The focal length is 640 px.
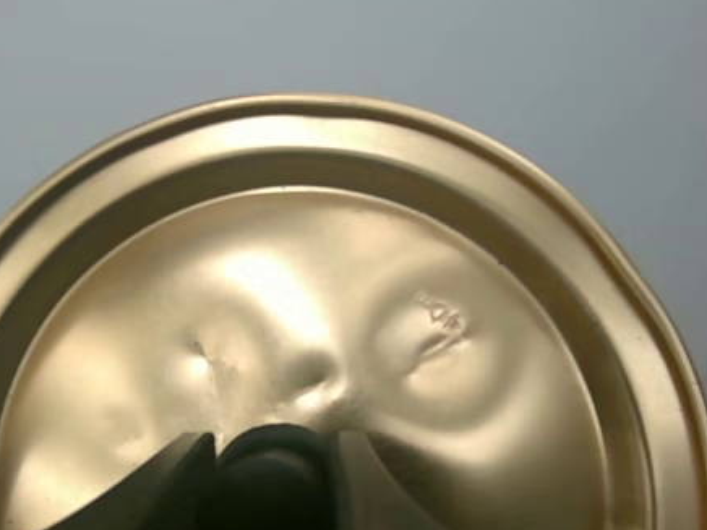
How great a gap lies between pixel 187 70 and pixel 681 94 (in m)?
0.27

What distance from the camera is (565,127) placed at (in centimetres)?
34.2

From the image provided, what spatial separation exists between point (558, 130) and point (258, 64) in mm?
160

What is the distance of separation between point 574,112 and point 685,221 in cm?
10.3

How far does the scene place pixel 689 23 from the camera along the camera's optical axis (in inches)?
13.95

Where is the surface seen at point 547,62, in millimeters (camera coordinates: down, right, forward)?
(-105, 100, 334)

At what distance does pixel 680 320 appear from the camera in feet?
1.29

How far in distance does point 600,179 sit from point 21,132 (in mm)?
306

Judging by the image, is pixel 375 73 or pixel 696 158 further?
pixel 696 158

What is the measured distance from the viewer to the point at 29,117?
1.032 ft

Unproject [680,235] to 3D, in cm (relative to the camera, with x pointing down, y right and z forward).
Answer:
(-1.7, 19.4, 38.1)

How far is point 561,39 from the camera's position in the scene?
1.098 feet

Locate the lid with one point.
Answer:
[299, 287]

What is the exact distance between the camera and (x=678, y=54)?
0.36 metres

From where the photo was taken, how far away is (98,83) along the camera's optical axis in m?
0.32

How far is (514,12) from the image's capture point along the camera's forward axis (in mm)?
325
